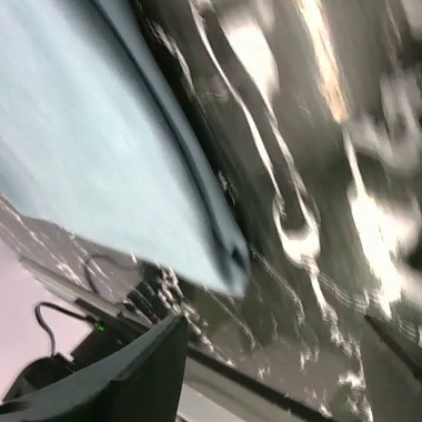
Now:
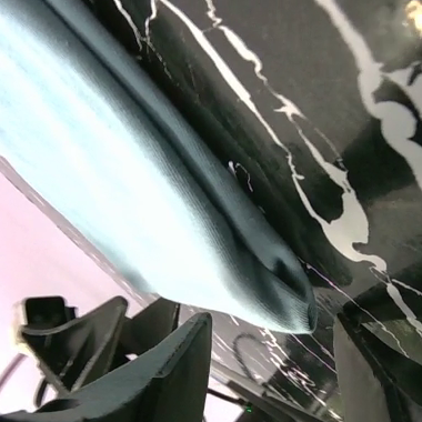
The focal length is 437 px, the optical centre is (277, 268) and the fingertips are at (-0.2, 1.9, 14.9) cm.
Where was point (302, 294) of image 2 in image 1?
[245, 270]
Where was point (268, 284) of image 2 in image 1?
[226, 263]
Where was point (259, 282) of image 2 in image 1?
[220, 261]
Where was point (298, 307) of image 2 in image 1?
[241, 279]
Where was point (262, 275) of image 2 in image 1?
[223, 257]
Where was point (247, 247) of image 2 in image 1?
[218, 237]
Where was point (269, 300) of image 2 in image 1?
[220, 272]
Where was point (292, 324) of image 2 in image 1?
[234, 290]
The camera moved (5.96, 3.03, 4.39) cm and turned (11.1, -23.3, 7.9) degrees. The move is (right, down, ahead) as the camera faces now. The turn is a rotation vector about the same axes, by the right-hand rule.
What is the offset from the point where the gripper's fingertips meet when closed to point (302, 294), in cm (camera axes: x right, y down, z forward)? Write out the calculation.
Same point in image 1: (245, 270)
Lens distortion: small
Corrected for the turn = (245, 270) rotated by (-11.1, 23.3, -7.9) degrees = (437, 351)
Disparity in x = 437 - 302 = 135 px
Pixels from centre = 437 - 277 = 160 px
Depth = (focal length · move right - pixels from centre · move ahead) / disparity = (437 · 5.96 - 160 · 4.39) / 135 = (2604.52 - 702.4) / 135 = 1902.12 / 135 = 14.1 cm
Right of the camera = (x - centre x) · depth / focal length = (302 - 277) · 14.1 / 437 = 0.8 cm
Down from the camera = (y - centre y) · depth / focal length = (294 - 268) · 14.1 / 437 = 0.8 cm
From the fingertips = (right, down, depth) - fingertips = (0.8, 0.8, 14.1) - (-0.2, 1.9, 14.9) = (1.0, -1.1, -0.8) cm
Between the fingers? maybe
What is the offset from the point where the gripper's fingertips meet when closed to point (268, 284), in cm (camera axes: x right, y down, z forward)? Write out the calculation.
Same point in image 1: (226, 263)
Lens distortion: small
Corrected for the turn = (226, 263) rotated by (-11.1, 23.3, -7.9) degrees = (414, 346)
Disparity in x = 414 - 268 = 146 px
Pixels from centre = 414 - 277 = 137 px
Depth = (focal length · move right - pixels from centre · move ahead) / disparity = (437 · 5.96 - 137 · 4.39) / 146 = (2604.52 - 601.43) / 146 = 2003.09 / 146 = 13.7 cm
Right of the camera = (x - centre x) · depth / focal length = (268 - 277) · 13.7 / 437 = -0.3 cm
Down from the camera = (y - centre y) · depth / focal length = (284 - 268) · 13.7 / 437 = 0.5 cm
From the fingertips = (right, down, depth) - fingertips = (-0.3, 0.5, 13.7) - (-0.2, 1.9, 14.9) = (-0.1, -1.4, -1.2) cm
Between the fingers? no
